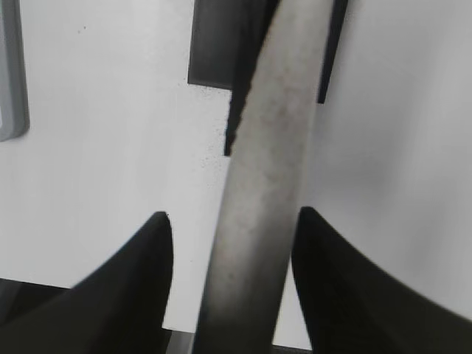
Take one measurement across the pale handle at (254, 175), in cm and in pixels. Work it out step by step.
Real size ≈ 1.6 cm
Edges: (228, 170), (299, 184)
Size in pixels = sqrt((299 - 228)^2 + (184 - 170)^2) = 72 px
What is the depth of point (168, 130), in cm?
21.7
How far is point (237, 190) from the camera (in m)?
0.076
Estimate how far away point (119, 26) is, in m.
0.196
